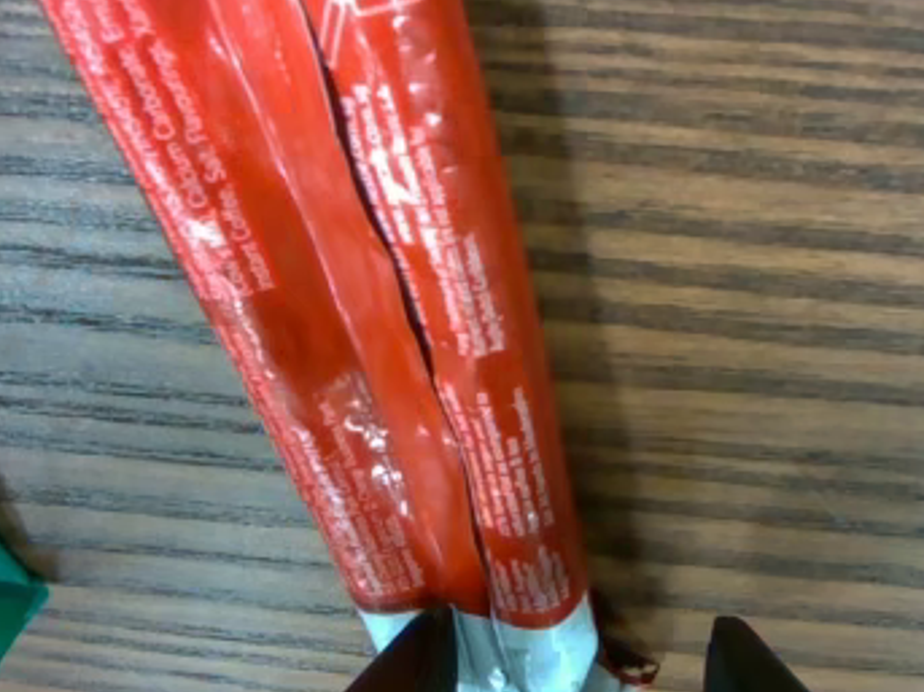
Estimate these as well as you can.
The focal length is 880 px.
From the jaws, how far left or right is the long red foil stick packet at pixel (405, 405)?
16 mm to the left
